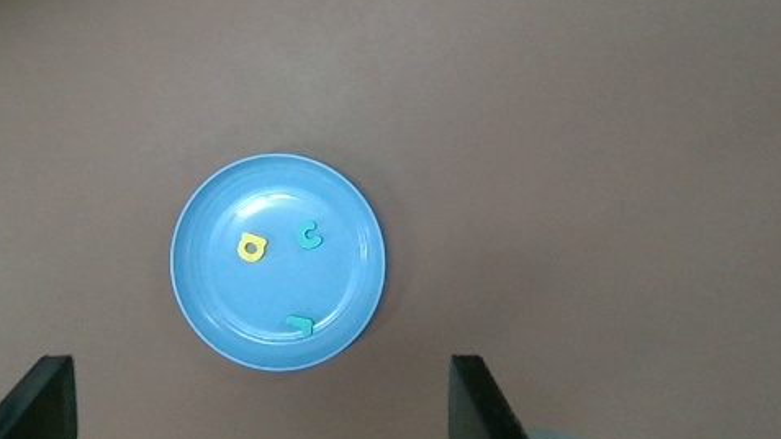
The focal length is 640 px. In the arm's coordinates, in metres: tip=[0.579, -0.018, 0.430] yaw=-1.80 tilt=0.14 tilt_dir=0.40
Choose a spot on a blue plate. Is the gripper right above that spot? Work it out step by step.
Blue plate: pixel (279, 259)
Spot straight below the gripper: (333, 205)
Gap right in the picture ≈ -0.052 m
Gap up in the picture ≈ -0.051 m
Picture right, in the arm's axes = (cos(yaw), sin(yaw)) = (cos(-1.80), sin(-1.80)) = (-0.227, -0.974)
Picture up, in the arm's axes = (-sin(yaw), cos(yaw)) = (0.974, -0.227)
Move = gap right × picture right + gap up × picture up = -0.052 × (-0.227, -0.974) + (-0.051) × (0.974, -0.227) = (-0.038, 0.062) m
Goal = tip + move = (0.579, -0.018) + (-0.038, 0.062) = (0.541, 0.044) m
Distance to move = √((-0.038)² + 0.062²) = 0.073 m
Lined up (within 0.02 m)? 0.073 ≥ 0.02, so no
